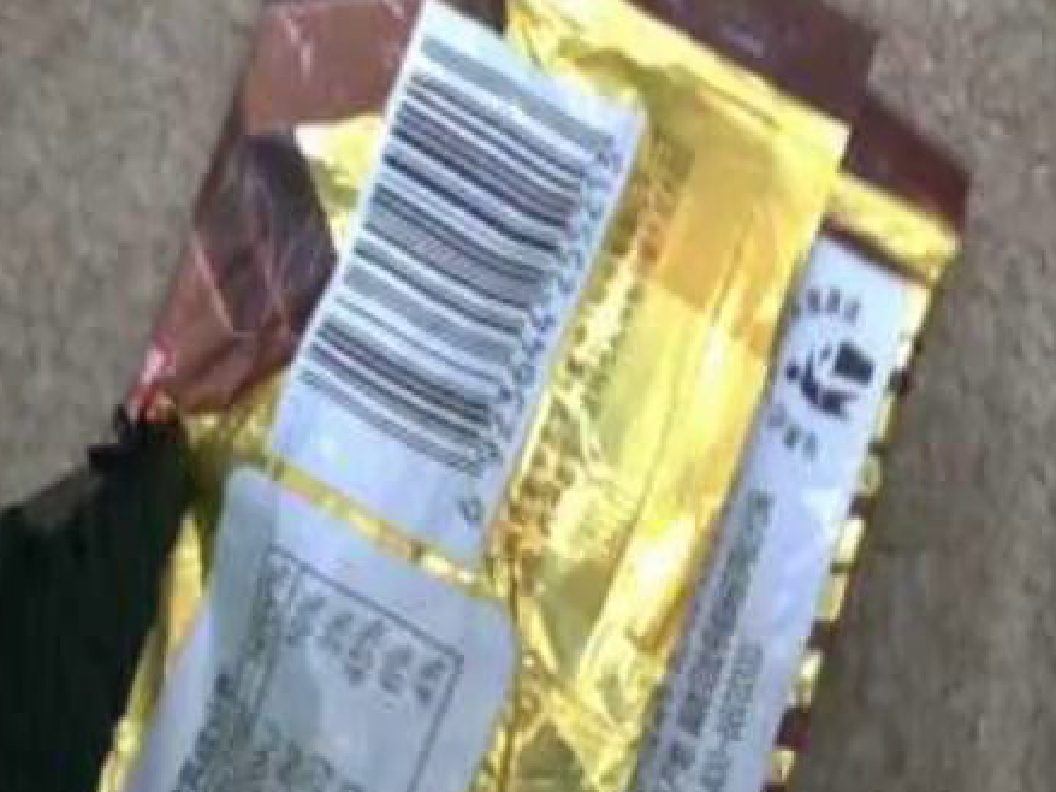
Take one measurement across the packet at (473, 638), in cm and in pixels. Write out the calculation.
Physical span ~ 5.0 cm
Edges: (180, 544), (652, 696)
Span in pixels = sqrt((652 - 180)**2 + (696 - 544)**2) = 496 px
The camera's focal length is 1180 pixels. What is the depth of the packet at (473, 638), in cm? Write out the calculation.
Distance from the camera = focal length * physical span / span in pixels = 1180 * 5.0 / 496 = 11.9 cm
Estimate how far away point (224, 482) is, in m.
0.121
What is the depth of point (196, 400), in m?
0.123
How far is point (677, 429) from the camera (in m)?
0.123
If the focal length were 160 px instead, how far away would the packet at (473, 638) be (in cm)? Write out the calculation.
Distance from the camera = focal length * physical span / span in pixels = 160 * 5.0 / 496 = 1.6 cm
